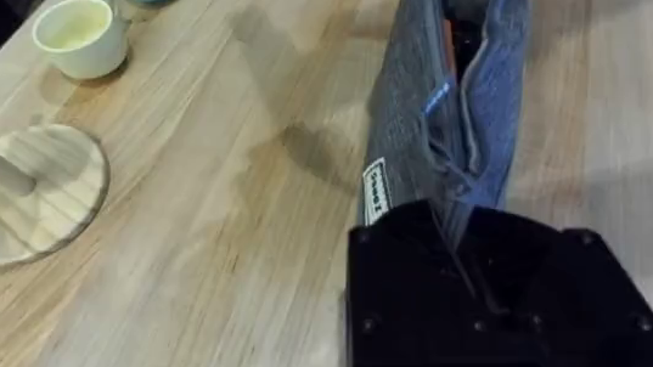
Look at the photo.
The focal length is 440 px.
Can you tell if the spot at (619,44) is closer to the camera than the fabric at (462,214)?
No

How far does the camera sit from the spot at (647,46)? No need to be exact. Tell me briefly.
The camera sees the spot at (647,46) at a depth of 33 cm.

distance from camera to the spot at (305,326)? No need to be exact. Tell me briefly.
Measured from the camera, the spot at (305,326) is 25 cm away.

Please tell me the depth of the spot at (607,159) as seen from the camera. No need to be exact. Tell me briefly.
The range from the camera to the spot at (607,159) is 28 cm.

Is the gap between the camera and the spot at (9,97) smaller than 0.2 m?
No

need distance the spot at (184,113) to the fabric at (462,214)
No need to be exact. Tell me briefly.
Going straight from the spot at (184,113) to the fabric at (462,214) covers 23 cm.

